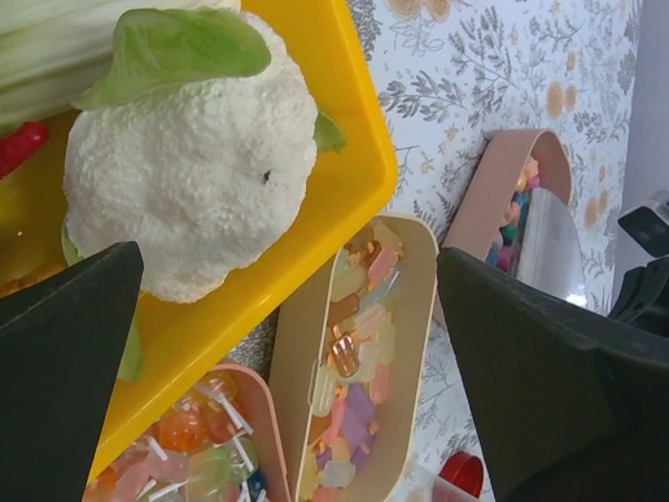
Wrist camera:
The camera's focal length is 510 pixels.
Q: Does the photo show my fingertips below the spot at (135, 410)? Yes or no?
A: No.
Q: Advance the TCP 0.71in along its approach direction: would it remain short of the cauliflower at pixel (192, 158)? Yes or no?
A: Yes.
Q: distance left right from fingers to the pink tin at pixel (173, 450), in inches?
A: left by 2.2
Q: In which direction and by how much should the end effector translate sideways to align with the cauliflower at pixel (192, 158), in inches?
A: left by 1.2
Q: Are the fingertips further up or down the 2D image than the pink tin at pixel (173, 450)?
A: Up.
